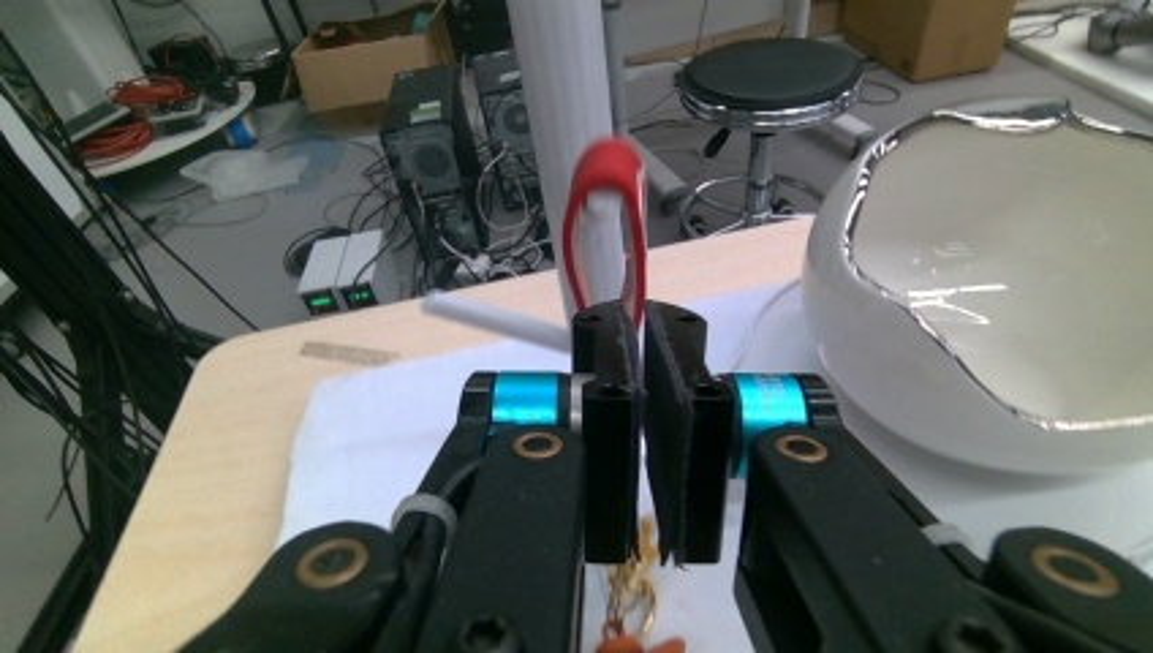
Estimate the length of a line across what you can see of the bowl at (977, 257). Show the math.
Real size ≈ 12.0 cm
Edge pixels: (977, 104), (977, 463)
Apparent size = 463 − 104 = 359 px
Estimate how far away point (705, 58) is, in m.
1.14
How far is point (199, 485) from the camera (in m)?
0.29
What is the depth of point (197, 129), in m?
2.19
